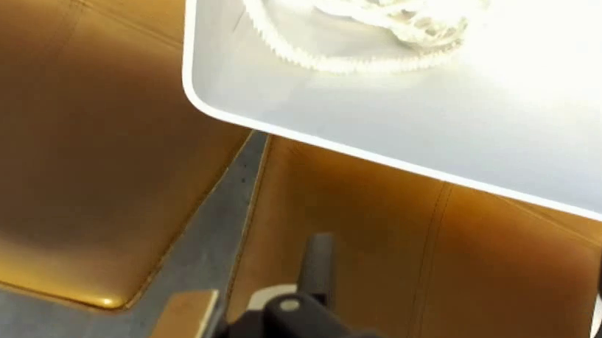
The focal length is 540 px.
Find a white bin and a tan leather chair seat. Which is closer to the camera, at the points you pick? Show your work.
White bin: pixel (567, 121), depth ≈ 48.3 cm
Tan leather chair seat: pixel (469, 265), depth ≈ 55.9 cm
Depths: 48.3 < 55.9
Answer: white bin
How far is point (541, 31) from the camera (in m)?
0.480
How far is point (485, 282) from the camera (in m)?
0.555
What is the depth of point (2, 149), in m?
0.435
